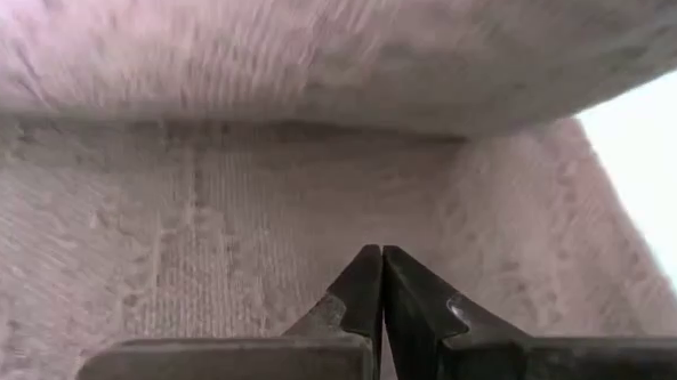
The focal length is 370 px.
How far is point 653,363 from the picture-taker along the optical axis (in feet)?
0.113

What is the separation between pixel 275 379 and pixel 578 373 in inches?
1.18

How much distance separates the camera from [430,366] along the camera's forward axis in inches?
2.47

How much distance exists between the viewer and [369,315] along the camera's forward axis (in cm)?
6.5

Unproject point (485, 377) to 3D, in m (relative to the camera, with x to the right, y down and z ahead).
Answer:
(0.018, 0.023, 0.044)

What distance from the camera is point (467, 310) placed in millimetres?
66

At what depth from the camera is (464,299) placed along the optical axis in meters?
0.071

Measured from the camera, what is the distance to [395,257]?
0.311 feet

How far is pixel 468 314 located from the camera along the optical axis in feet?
0.211

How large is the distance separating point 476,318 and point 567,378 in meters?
0.028

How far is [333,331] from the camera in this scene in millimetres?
59

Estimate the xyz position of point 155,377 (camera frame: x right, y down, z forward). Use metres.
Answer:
(-0.018, 0.018, 0.036)

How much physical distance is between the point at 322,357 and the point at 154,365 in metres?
0.016

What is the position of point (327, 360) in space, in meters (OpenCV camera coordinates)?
(-0.001, 0.016, 0.035)

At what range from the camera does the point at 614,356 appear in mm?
34
